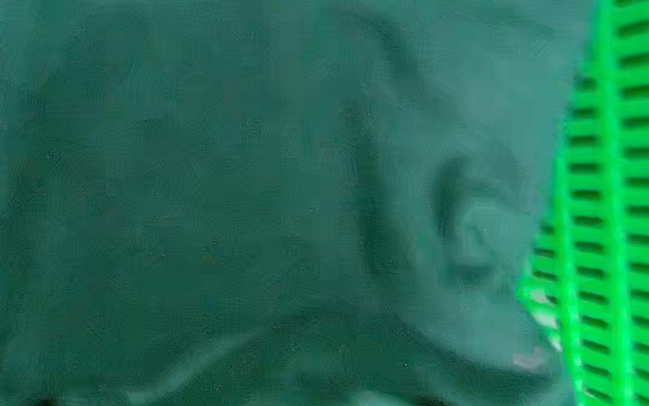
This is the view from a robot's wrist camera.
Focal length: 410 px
Work out how far the spot at pixel 646,84 is from the camera's viewpoint.
Answer: ~141 millimetres
Which of these two is further from the camera: the spot at pixel 573,288, the spot at pixel 125,8?
Answer: The spot at pixel 573,288
What's the depth to the spot at pixel 636,297?
Answer: ~166 millimetres
Under 270 millimetres from the camera, the spot at pixel 473,56?
Answer: Yes
